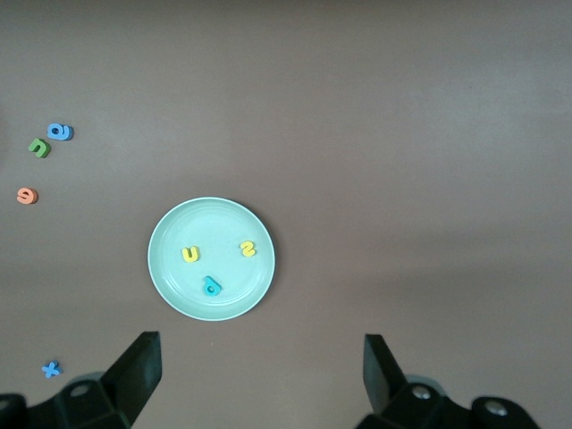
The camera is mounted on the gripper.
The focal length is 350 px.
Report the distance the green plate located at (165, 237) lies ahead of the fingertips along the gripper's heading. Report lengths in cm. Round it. 39 cm
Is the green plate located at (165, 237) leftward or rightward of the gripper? left
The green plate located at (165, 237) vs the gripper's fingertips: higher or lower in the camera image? higher
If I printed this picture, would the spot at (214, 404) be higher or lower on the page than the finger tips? lower
